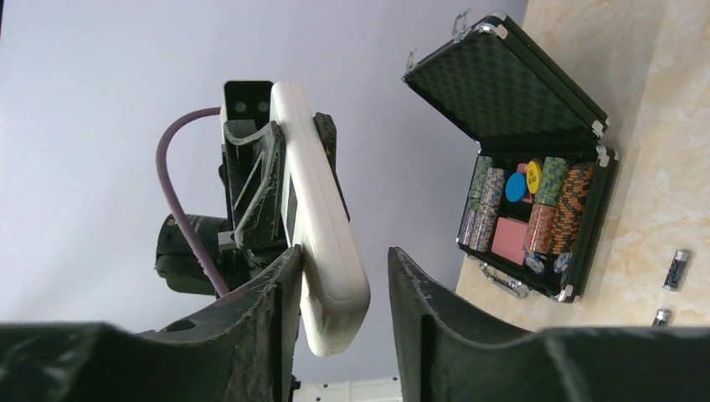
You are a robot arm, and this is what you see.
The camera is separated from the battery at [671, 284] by 366mm.
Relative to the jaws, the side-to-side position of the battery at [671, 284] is 328mm right.
